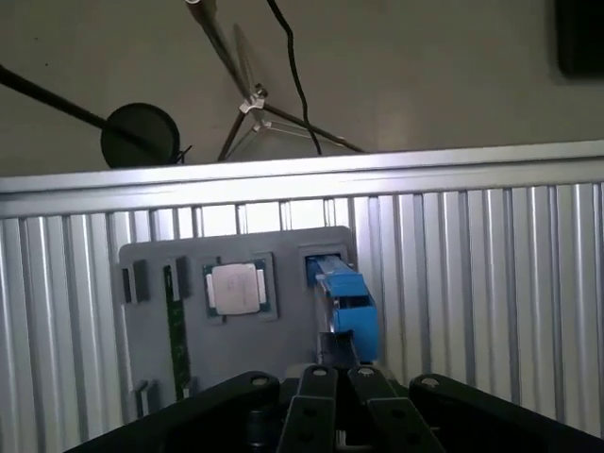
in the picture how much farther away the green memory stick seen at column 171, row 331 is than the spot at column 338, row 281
It's 111 mm farther away.
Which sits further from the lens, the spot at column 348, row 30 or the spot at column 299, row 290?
The spot at column 348, row 30, by depth.
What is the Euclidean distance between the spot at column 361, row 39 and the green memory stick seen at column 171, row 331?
Looks like 1103 mm.
